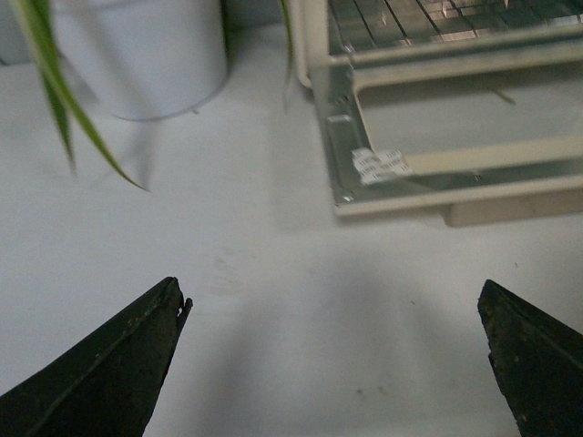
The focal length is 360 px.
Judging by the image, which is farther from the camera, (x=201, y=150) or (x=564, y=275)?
(x=201, y=150)

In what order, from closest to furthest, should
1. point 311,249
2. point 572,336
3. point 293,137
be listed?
point 572,336, point 311,249, point 293,137

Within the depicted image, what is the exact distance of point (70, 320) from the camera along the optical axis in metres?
0.22

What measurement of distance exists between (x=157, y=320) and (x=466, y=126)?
291 millimetres

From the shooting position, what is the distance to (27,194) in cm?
30.2

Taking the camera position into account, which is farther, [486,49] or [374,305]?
[486,49]

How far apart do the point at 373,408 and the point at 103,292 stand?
0.17 meters

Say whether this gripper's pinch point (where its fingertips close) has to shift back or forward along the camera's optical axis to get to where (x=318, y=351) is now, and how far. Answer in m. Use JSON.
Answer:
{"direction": "forward", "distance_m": 0.088}

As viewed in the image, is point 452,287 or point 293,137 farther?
point 293,137

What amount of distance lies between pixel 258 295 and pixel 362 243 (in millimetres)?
73

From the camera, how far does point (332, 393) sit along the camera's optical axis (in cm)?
17.6

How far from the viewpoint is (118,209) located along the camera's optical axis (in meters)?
0.28

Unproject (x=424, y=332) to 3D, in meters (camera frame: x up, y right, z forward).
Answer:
(-0.057, 0.070, 0.191)

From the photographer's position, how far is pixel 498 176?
0.20m

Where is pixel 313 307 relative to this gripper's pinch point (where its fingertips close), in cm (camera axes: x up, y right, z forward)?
(-2.6, 0.4, 10.5)

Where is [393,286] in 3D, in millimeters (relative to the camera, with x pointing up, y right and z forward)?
(-36, 59, 210)

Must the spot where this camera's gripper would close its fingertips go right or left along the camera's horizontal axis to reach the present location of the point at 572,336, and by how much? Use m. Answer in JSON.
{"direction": "right", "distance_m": 0.051}

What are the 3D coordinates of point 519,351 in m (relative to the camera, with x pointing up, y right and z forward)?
(-0.029, 0.052, 0.082)

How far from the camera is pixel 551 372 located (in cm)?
7.4

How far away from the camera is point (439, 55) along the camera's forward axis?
0.29 meters

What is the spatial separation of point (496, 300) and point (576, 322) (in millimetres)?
139

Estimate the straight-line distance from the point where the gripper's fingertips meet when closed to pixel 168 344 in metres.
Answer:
0.04

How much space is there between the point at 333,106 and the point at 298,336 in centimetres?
16.3

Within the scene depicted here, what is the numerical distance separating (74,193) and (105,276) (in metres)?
0.10

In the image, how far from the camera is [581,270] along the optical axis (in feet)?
0.67

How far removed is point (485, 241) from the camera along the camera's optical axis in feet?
0.73

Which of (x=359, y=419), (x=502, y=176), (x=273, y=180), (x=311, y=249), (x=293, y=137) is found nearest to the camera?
(x=359, y=419)
